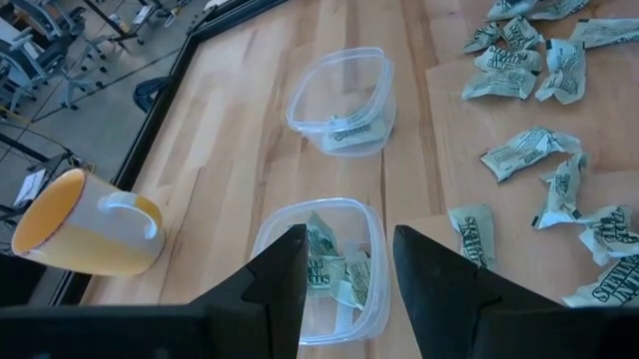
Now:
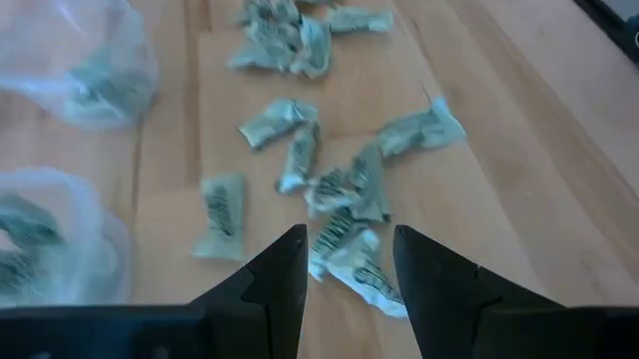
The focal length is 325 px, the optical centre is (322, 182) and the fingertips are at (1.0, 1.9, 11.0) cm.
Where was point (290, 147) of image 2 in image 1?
[549, 181]
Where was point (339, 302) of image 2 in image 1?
out of view
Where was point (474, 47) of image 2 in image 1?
out of view
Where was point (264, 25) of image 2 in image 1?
[499, 53]
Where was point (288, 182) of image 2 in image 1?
[550, 219]
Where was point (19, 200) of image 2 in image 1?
[318, 220]
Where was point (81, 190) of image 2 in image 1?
[368, 217]
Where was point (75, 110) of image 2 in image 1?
[330, 143]
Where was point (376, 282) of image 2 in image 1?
out of view
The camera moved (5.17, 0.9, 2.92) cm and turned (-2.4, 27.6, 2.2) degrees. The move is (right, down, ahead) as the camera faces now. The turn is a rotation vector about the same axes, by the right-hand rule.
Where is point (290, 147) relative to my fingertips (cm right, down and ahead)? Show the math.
Match in image 1: (549, 181)
Lens distortion: small
With the camera's turn undone = (549, 181) rotated by (2.4, -27.6, -2.2) degrees = (364, 164)
Shift in x = 364 - 290 = 74 px
Pixels from centre = 364 - 322 = 42 px
Depth = (focal length * move right - pixels from centre * move ahead) / shift = (325 * 5.17 - 42 * 2.92) / 74 = (1680.25 - 122.64) / 74 = 1557.61 / 74 = 21.0 cm
Right of the camera = (x - centre x) * depth / focal length = (290 - 322) * 21.0 / 325 = -2.1 cm
Down from the camera = (y - centre y) * depth / focal length = (147 - 182) * 21.0 / 325 = -2.3 cm
From the fingertips = (right, down, depth) - fingertips = (-2.1, -2.3, 21.0) - (1.0, 1.9, 11.0) = (-3.1, -4.2, 10.0) cm
Between the fingers? no
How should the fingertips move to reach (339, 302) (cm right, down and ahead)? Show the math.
Match in image 1: out of view, so can't triangulate
Estimated depth ≈ 17.0 cm
Right of the camera = (x - centre x) * depth / focal length = (339 - 322) * 17.0 / 325 = 0.9 cm
Down from the camera = (y - centre y) * depth / focal length = (302 - 182) * 17.0 / 325 = 6.3 cm
From the fingertips = (right, down, depth) - fingertips = (0.9, 6.3, 17.0) - (1.0, 1.9, 11.0) = (-0.1, 4.4, 6.0) cm
Between the fingers? no
